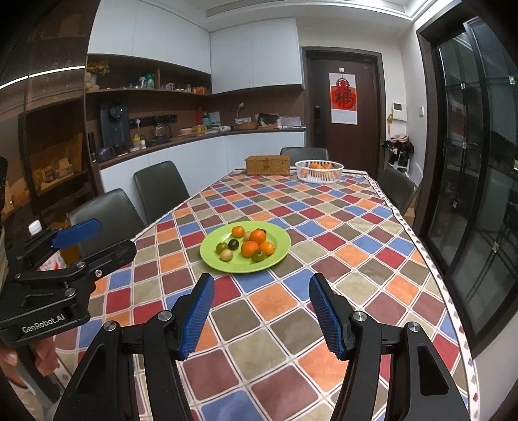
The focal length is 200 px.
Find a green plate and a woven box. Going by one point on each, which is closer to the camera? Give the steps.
Green plate: pixel (240, 265), depth: about 42.0 cm
Woven box: pixel (261, 164), depth: about 111.2 cm
Compare the depths: 42.0 < 111.2
Closer to the camera: green plate
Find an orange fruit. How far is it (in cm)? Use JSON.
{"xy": [249, 247], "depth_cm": 44.2}
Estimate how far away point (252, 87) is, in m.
1.761
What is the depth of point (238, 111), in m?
2.176
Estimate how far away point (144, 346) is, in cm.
5.7
